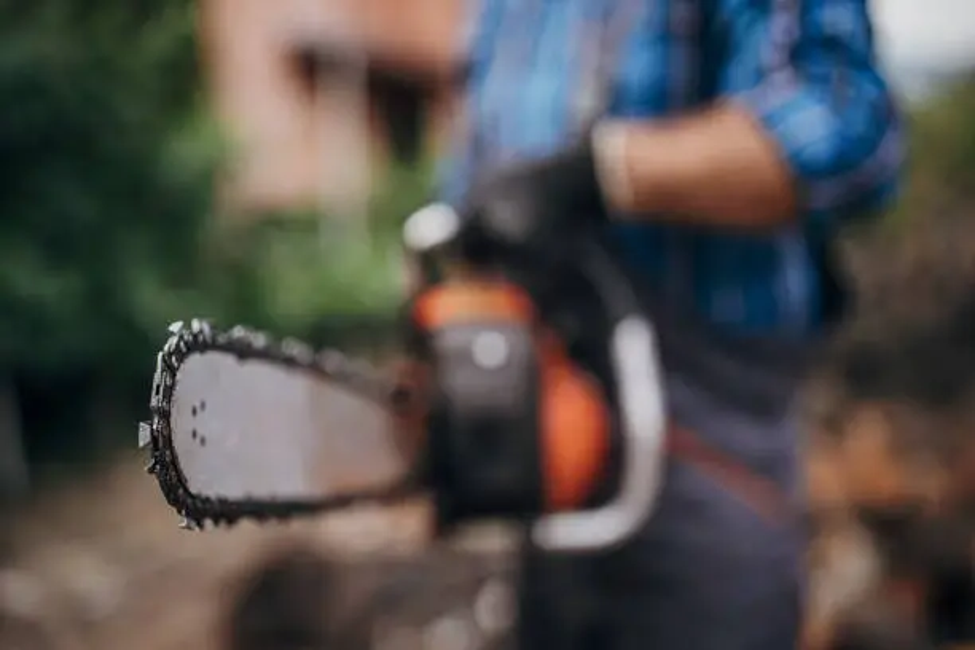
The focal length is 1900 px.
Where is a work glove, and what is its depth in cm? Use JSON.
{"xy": [539, 201], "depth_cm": 144.4}
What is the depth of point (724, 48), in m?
1.425
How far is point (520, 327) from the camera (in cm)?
145.4
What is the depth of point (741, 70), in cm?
139.1
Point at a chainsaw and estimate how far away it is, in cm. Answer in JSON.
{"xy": [430, 419], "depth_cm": 143.4}
